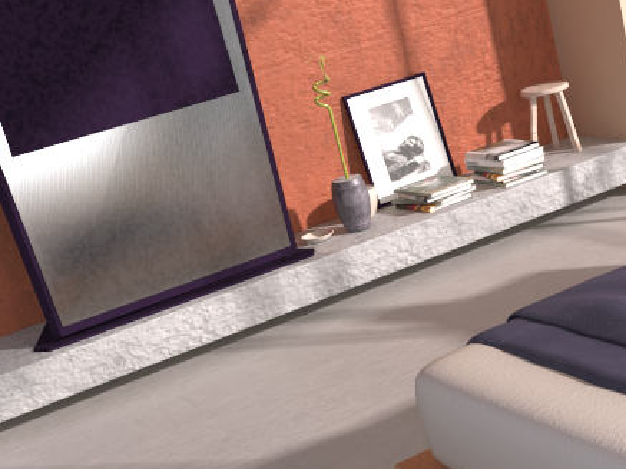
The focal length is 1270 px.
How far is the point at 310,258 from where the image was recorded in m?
5.49

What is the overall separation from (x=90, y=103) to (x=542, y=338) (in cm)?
268

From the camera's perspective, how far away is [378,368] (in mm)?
4744

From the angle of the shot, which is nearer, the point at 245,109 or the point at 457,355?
the point at 457,355

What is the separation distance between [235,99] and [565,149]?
1885 millimetres

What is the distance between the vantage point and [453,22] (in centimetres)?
627

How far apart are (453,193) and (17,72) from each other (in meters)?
1.98

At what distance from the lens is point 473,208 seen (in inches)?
226

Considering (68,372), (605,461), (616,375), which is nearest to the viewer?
(605,461)

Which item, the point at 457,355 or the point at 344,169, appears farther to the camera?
the point at 344,169

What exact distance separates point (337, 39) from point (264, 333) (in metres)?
1.47

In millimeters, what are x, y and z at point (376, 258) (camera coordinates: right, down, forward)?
(277, 104, 5554)

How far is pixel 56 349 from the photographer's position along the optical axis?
5073mm

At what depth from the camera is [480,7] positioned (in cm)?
632

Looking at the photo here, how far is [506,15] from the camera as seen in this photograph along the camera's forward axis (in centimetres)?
639

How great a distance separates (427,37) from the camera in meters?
6.21

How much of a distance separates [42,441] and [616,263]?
95.1 inches

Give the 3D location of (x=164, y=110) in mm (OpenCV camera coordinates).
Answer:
(-595, -497, 5220)

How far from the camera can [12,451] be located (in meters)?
4.88

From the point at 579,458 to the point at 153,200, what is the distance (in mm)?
3094

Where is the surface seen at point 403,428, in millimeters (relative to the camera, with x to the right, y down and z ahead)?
(295, 636, 4132)

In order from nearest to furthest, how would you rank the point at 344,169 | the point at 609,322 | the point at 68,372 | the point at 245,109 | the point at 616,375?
the point at 616,375 → the point at 609,322 → the point at 68,372 → the point at 245,109 → the point at 344,169

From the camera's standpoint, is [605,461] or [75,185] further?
[75,185]
